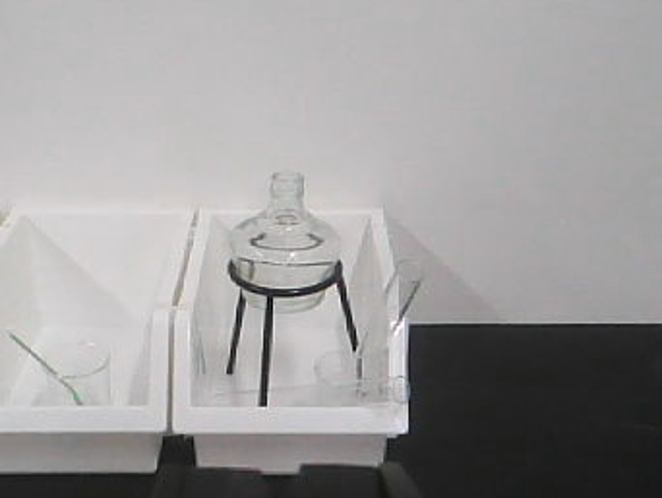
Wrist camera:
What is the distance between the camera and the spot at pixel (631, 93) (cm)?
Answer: about 77.3 cm
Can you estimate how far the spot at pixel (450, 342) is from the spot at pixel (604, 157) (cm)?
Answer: about 19.8 cm
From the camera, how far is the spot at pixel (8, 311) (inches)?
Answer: about 28.7 in
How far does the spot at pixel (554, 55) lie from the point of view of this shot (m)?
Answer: about 0.756 m
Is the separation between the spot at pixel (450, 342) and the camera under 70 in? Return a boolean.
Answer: true
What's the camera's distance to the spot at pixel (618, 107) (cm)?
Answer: about 77.7 cm
